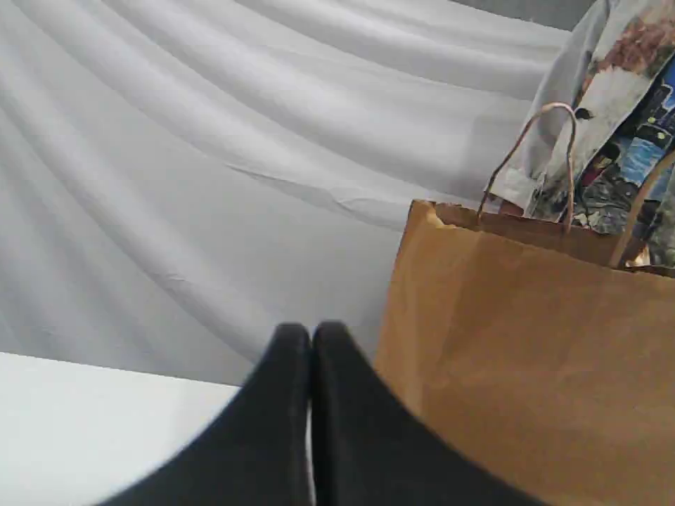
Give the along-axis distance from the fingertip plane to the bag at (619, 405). Around 0.153 m.
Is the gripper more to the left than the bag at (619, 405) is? Yes.
